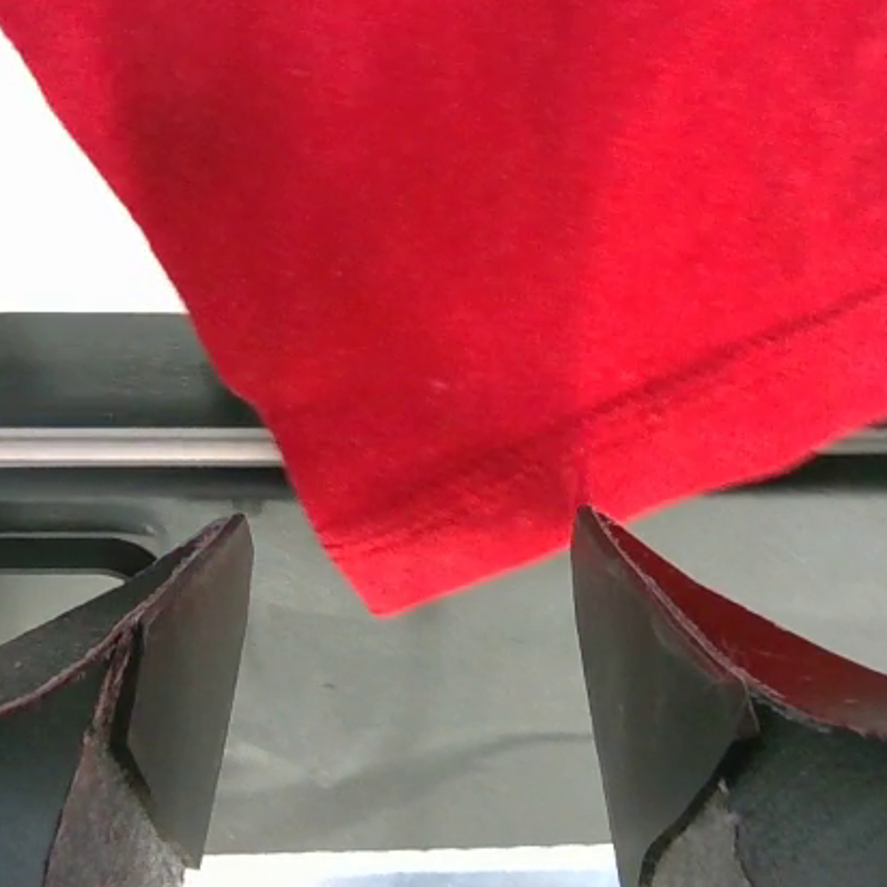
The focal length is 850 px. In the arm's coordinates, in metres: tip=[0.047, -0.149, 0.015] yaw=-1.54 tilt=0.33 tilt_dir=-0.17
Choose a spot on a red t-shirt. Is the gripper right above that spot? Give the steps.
Red t-shirt: at (425, 539)
Where the gripper would land: (403, 524)
Error right in the picture ≈ 0.004 m
Error up in the picture ≈ -0.004 m
Picture right, in the arm's axes = (cos(yaw), sin(yaw)) = (cos(-1.54), sin(-1.54)) = (0.031, -1.000)
Picture up, in the arm's axes = (-sin(yaw), cos(yaw)) = (1.000, 0.031)
Move = error right × picture right + error up × picture up = 0.004 × (0.031, -1.000) + (-0.004) × (1.000, 0.031) = (-0.004, -0.004) m
Target = tip + move = (0.047, -0.149) + (-0.004, -0.004) = (0.043, -0.153) m
Distance to move = √((-0.004)² + (-0.004)²) = 0.006 m
Lined up (within 0.02 m)? 0.006 < 0.02, so yes
